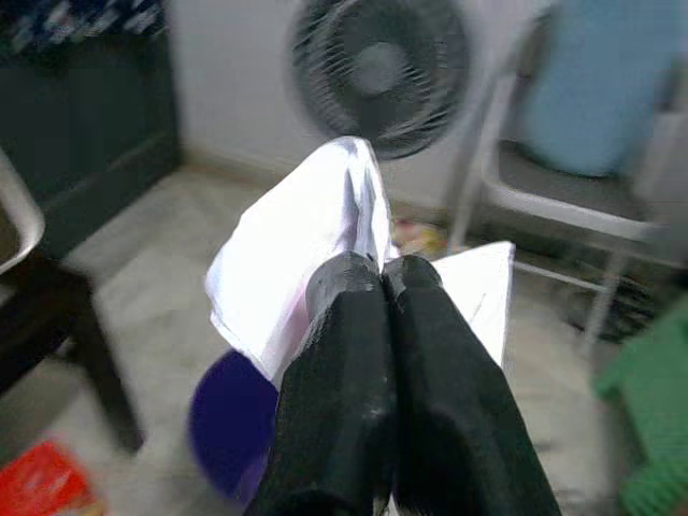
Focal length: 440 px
**Question:** Work out how far the surface at (639, 239) is from the camera's viewpoint. Roughly is fine. Reply in plain English.
**Answer:** From where the picture was taken, the surface at (639, 239) is about 92 centimetres away.

**Question:** What distance separates the crumpled white paper @ (313, 241) from the camera? Roughly is fine. Reply in plain English.
**Answer:** The scene depth at the crumpled white paper @ (313, 241) is 12 centimetres.

**Question:** Determine whether the surface at (337, 306) is positioned farther from the camera than the surface at (412, 133). True or false?
**Answer:** false

**Question:** is the surface at (387, 19) nearer to camera compared to the surface at (560, 206)
True or false?
**Answer:** true

